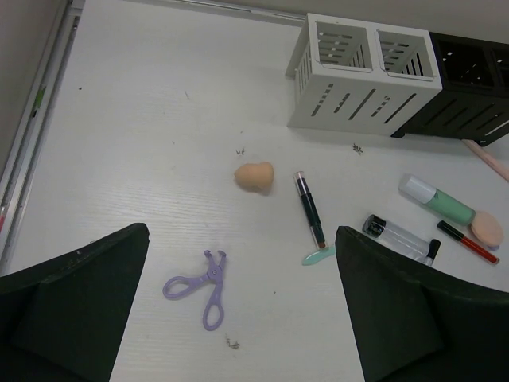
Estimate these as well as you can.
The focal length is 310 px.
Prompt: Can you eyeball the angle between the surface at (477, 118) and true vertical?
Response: 1°

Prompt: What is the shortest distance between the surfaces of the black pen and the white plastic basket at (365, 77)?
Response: 8.2 centimetres

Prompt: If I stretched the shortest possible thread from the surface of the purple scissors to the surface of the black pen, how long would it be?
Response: 12.8 centimetres

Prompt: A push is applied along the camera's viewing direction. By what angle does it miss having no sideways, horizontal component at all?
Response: 23°

